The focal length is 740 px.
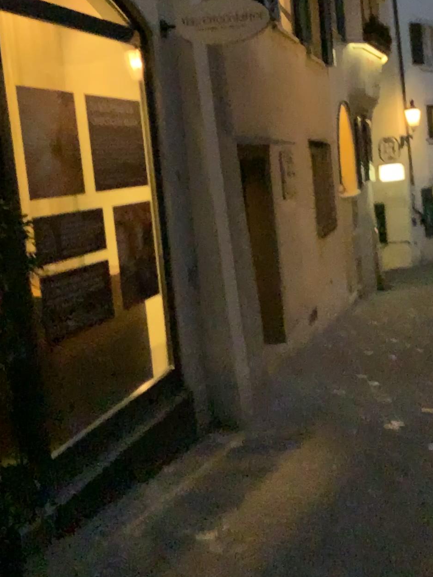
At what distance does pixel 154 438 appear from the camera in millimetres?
4488

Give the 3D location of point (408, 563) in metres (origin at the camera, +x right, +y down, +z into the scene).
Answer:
(0.77, 1.10, 3.05)

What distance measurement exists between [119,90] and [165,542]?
104 inches

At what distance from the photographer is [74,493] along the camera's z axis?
3587 mm

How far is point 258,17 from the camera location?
15.1 ft

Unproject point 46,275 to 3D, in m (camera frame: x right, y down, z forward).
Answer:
(-0.79, -0.07, 3.50)

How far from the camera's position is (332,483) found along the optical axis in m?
3.97

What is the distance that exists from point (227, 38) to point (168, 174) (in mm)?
931

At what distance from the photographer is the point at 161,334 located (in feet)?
15.3

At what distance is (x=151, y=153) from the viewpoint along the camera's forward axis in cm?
453

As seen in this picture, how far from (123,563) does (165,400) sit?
1574 mm

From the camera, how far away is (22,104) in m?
3.42

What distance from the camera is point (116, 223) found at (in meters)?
4.15

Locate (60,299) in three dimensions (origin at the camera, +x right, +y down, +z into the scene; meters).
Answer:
(-0.74, 0.05, 3.59)

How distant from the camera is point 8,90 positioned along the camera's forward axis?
11.0 feet
